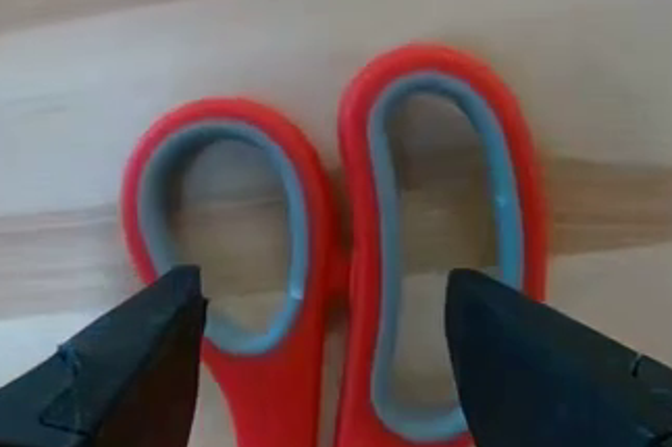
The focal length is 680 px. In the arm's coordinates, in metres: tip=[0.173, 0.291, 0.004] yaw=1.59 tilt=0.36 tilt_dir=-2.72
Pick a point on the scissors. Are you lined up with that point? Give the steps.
Scissors: at (398, 439)
Where the gripper would land: (341, 291)
Offset right in the picture: about 0.010 m
Offset up in the picture: about -0.027 m
Picture right, in the arm's axes = (cos(yaw), sin(yaw)) = (cos(1.59), sin(1.59)) = (-0.019, 1.000)
Picture up, in the arm's axes = (-sin(yaw), cos(yaw)) = (-1.000, -0.019)
Move = offset right * picture right + offset up * picture up = 0.010 * (-0.019, 1.000) + (-0.027) * (-1.000, -0.019) = (0.027, 0.011) m
Target = tip + move = (0.173, 0.291) + (0.027, 0.011) = (0.200, 0.302) m
Distance to move = sqrt(0.027^2 + 0.011^2) = 0.029 m
Lined up (within 0.02 m)? 0.029 >= 0.02, so no
